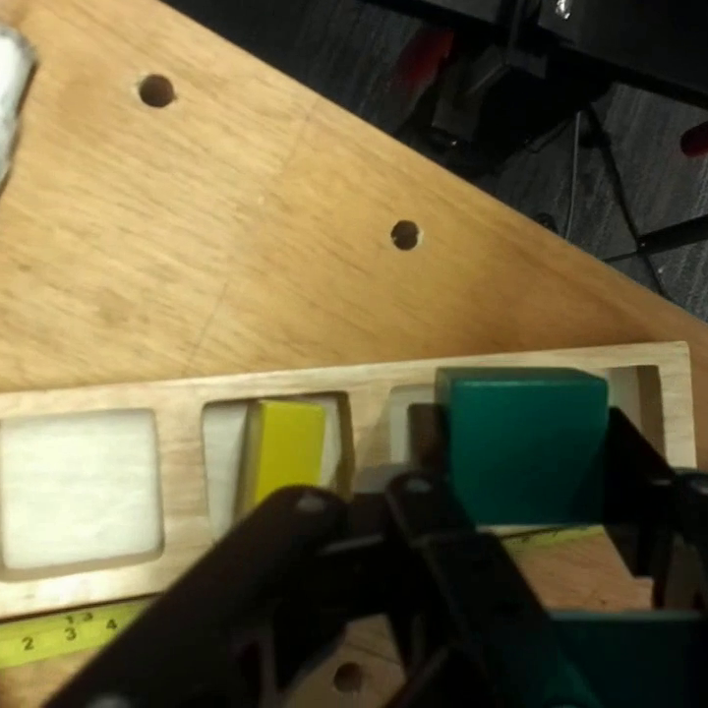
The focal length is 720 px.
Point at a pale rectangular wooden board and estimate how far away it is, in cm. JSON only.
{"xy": [644, 370], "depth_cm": 23.2}
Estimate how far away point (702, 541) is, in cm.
10.3
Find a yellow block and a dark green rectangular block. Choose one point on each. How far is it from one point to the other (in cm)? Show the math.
Yellow block: pixel (281, 458), depth ≈ 17.3 cm
Dark green rectangular block: pixel (526, 414), depth ≈ 15.2 cm
Offset in the image plane ≈ 5.6 cm
Depth offset = 17.3 − 15.2 = 2.1 cm
Straight-line distance = √(offset in the image plane² + depth offset²) = √(5.6² + 2.1²) = 6.0 cm
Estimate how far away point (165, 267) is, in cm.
19.6
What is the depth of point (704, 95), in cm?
34.6
